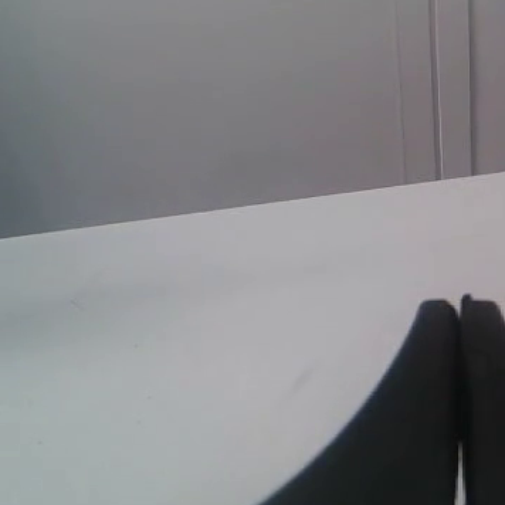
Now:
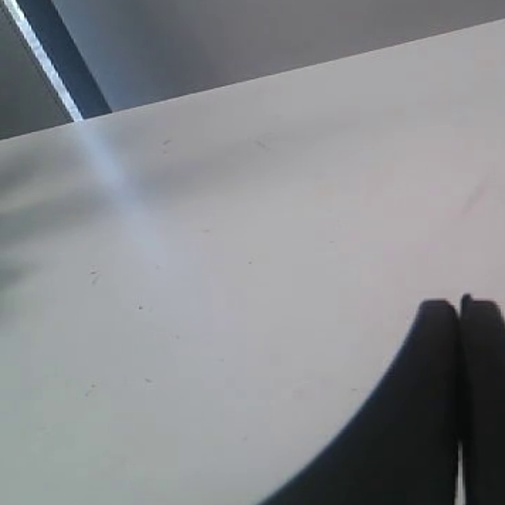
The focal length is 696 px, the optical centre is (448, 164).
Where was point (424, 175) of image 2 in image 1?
[262, 346]
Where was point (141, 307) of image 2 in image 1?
out of view
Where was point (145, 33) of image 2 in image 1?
out of view
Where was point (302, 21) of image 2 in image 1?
[151, 169]
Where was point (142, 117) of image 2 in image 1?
out of view
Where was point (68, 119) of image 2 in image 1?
out of view
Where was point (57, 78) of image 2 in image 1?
out of view
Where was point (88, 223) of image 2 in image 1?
out of view
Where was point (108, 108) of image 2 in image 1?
out of view
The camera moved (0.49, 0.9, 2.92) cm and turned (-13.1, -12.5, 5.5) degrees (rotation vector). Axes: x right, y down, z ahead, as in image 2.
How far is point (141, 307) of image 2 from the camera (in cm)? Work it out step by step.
Same point in image 1: out of view, so can't triangulate
Depth ≈ 42.1 cm
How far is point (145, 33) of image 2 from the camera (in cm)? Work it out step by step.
Same point in image 1: out of view, so can't triangulate
Depth ≈ 102.7 cm
